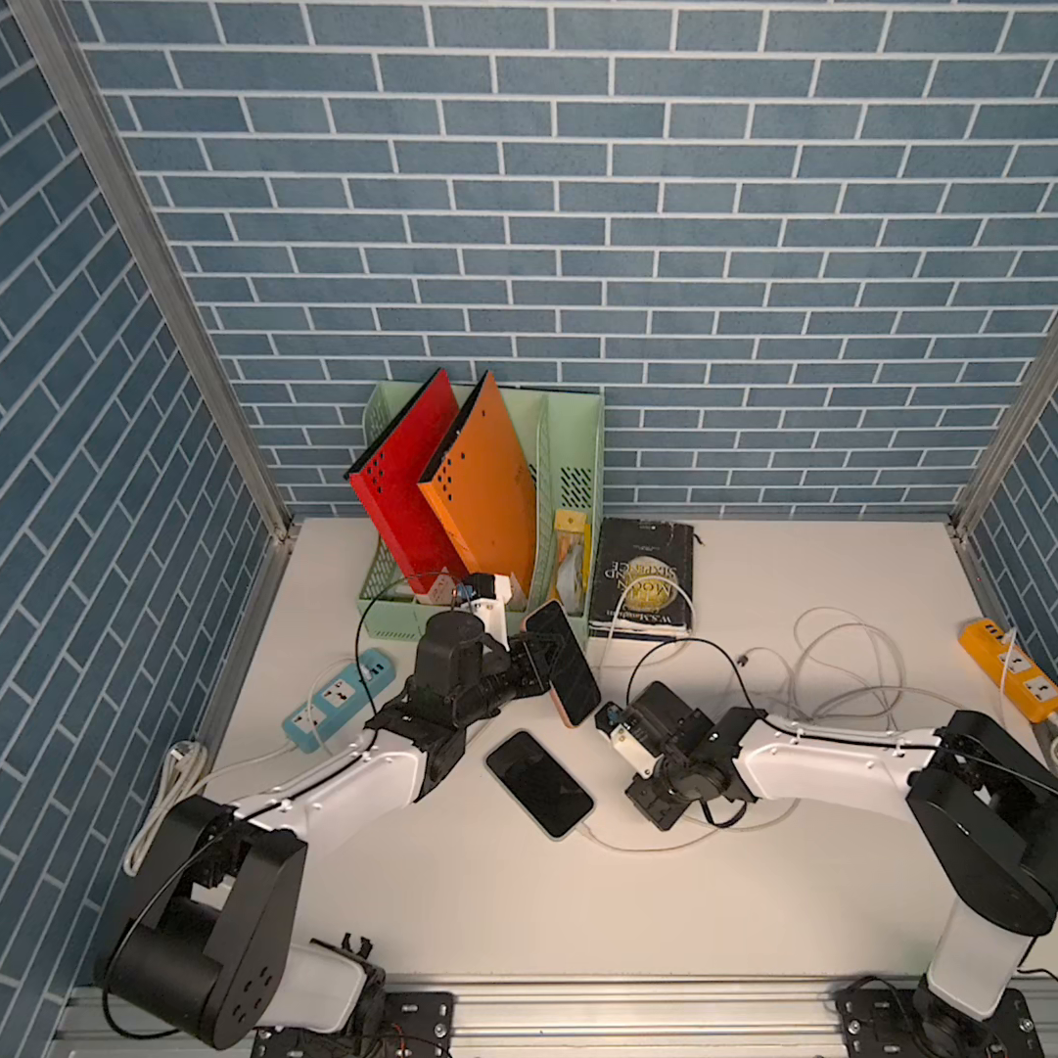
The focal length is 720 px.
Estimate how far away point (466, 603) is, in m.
0.784
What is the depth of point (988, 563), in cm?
123.1
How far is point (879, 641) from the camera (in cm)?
107.9
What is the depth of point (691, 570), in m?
1.143
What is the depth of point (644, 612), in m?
1.079
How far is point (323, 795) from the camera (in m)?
0.523
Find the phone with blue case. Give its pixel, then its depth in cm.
(555, 800), 91.1 cm
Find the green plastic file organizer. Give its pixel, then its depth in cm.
(388, 599), 111.7 cm
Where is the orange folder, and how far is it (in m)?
(478, 480), 0.895 m
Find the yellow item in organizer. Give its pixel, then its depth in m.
(573, 532), 1.188 m
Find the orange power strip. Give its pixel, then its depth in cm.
(989, 644), 104.4 cm
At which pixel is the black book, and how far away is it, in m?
(643, 591), 1.102 m
